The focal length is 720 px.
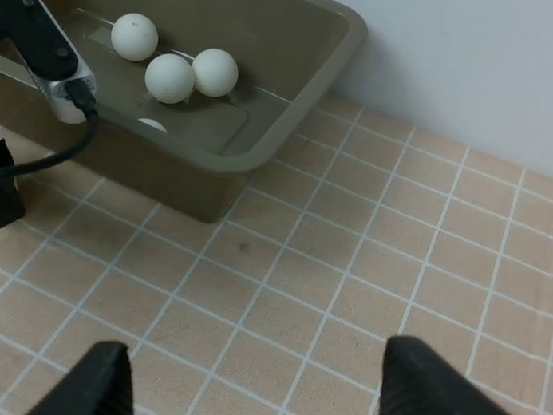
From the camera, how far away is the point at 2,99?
1.706 feet

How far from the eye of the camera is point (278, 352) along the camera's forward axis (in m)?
0.465

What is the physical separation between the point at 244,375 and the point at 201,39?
322 millimetres

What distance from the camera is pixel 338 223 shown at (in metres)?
0.554

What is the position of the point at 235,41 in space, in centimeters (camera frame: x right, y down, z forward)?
(-3.6, -14.5, 62.9)

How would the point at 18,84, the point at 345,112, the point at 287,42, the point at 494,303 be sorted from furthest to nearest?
the point at 345,112
the point at 287,42
the point at 494,303
the point at 18,84

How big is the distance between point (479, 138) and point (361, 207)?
0.141 metres

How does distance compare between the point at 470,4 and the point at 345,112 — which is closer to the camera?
the point at 470,4

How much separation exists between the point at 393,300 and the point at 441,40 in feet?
0.722

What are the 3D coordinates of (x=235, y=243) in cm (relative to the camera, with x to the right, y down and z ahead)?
(-3.0, 2.6, 52.2)

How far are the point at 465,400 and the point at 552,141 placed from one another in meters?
0.562

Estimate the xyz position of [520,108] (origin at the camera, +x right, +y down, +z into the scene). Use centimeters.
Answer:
(19.8, -8.1, 60.4)

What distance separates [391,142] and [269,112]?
0.356 feet

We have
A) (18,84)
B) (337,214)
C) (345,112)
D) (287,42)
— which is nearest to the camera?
(18,84)

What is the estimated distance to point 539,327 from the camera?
51.7 cm

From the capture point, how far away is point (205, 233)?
524mm

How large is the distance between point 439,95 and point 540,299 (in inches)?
7.57

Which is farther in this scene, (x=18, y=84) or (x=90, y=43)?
(x=90, y=43)

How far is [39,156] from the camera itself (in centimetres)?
54.8

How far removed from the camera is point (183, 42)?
651 millimetres

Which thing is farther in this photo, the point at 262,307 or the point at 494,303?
the point at 494,303

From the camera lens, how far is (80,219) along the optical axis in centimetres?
51.3

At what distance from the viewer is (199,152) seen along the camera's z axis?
448 mm
